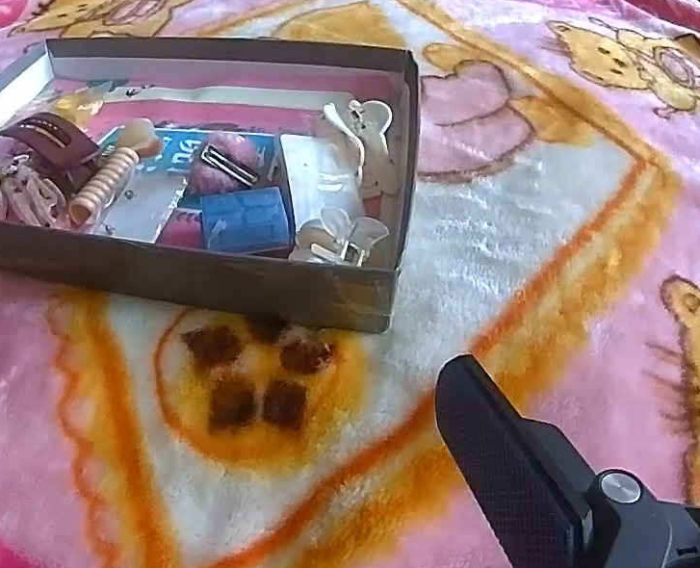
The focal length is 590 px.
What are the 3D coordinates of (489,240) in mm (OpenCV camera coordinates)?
(77, -22, 317)

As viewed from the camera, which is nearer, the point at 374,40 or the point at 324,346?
the point at 324,346

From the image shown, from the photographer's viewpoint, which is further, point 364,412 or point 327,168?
point 327,168

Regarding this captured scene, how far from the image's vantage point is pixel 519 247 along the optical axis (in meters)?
0.309

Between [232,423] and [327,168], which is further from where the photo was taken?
[327,168]

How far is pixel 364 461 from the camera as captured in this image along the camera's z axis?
0.227m

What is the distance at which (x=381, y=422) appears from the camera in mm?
240

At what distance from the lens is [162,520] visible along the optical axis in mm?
206

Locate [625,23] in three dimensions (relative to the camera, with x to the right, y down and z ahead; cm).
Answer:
(33.3, -27.3, 58.0)

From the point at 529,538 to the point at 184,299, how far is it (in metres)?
0.218

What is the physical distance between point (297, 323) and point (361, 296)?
0.036m

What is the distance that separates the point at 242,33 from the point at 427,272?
33.2 centimetres

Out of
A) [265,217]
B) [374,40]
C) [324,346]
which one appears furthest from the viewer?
[374,40]

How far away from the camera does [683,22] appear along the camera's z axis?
0.573 metres

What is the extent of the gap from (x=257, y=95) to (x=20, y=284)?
0.223 meters

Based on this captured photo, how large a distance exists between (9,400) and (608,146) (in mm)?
396

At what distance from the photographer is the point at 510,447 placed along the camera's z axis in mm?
94

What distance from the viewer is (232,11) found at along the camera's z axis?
0.549 metres

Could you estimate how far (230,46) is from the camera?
41.1cm

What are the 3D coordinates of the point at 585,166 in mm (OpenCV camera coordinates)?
(160, -71, 366)

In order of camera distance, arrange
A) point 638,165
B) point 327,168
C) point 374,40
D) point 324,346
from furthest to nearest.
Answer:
point 374,40
point 638,165
point 327,168
point 324,346

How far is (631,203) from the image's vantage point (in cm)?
33.9

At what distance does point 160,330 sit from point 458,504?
0.152m
